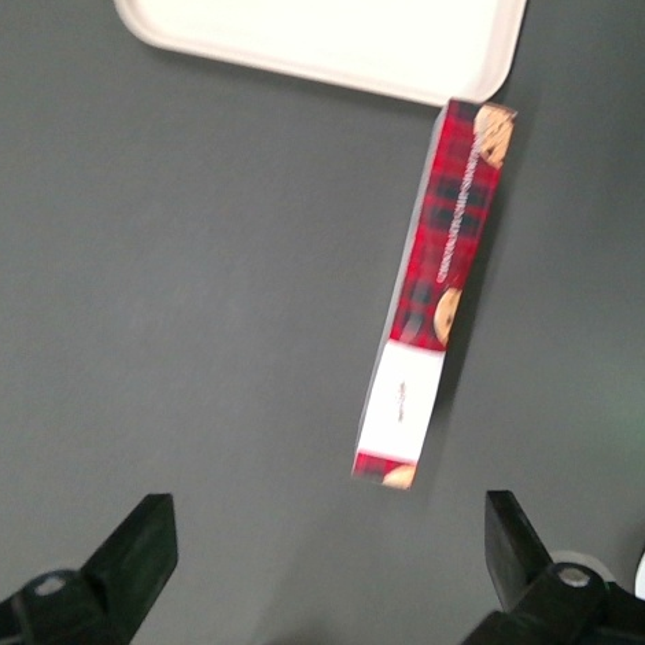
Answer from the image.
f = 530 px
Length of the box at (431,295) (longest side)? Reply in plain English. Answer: The maximum extent of the box at (431,295) is roughly 23.0 cm.
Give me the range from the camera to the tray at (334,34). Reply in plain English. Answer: The camera's distance to the tray at (334,34) comes out to 36.2 cm.
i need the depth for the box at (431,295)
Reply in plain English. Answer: The distance from the camera to the box at (431,295) is 31.4 cm.
